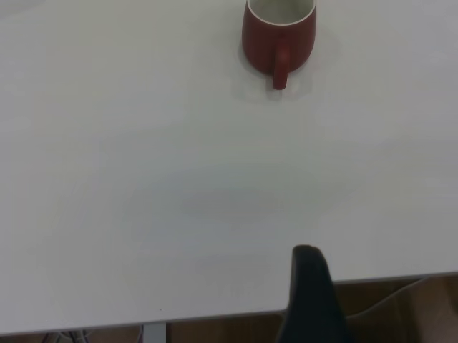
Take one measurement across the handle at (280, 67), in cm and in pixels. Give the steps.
Physical size ~ 6.2 cm
Opposite edges: (279, 89), (283, 40)
Apparent size = sqrt((283 - 279)**2 + (89 - 40)**2) = 49 px
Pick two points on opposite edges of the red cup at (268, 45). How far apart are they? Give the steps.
Physical size ~ 8.7 cm
Opposite edges: (242, 45), (313, 45)
Apparent size = 313 - 242 = 71 px
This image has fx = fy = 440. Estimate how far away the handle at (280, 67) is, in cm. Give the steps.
Depth = focal length * physical size / apparent size = 440 * 6.2 / 49 = 55.7 cm
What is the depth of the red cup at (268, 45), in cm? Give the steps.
Depth = focal length * physical size / apparent size = 440 * 8.7 / 71 = 53.9 cm
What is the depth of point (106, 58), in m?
0.590
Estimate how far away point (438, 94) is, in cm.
55.2
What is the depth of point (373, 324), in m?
1.279
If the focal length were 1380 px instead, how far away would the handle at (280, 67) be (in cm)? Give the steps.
Depth = focal length * physical size / apparent size = 1380 * 6.2 / 49 = 174.6 cm
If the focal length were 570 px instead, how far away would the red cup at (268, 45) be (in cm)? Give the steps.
Depth = focal length * physical size / apparent size = 570 * 8.7 / 71 = 69.8 cm
